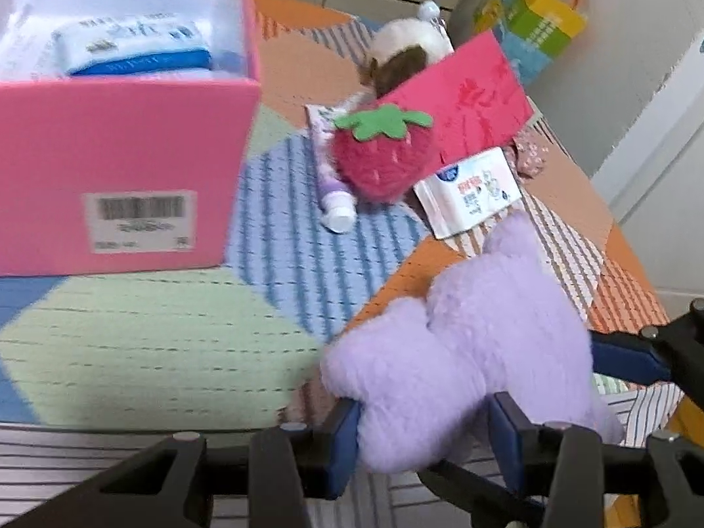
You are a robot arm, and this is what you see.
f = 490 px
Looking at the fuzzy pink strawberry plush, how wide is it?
59 mm or so.

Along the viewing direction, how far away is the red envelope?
Close to 362 mm.

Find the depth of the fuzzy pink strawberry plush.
The depth is 267 mm.

